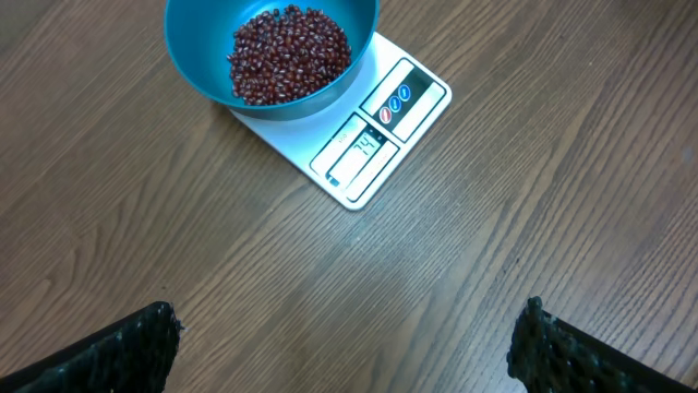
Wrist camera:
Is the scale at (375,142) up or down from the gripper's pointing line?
In the end effector's frame, the vertical direction toward the scale at (375,142) is down.
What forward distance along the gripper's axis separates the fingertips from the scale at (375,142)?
In the pointing direction, the distance still to close between the jaws and the scale at (375,142) is 0.247 metres.
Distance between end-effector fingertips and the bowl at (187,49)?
Straight-line range from the fingertips to the bowl at (187,49): 0.278 metres.
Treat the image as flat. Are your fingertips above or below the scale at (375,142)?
The fingertips appear below the scale at (375,142) in the image.
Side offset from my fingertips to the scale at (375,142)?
Taken left-right from the claw, the scale at (375,142) is located 0.023 metres right.
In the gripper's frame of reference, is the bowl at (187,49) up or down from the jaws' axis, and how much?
The up/down move of the end effector in its own frame that lines it up with the bowl at (187,49) is 0.054 metres up.
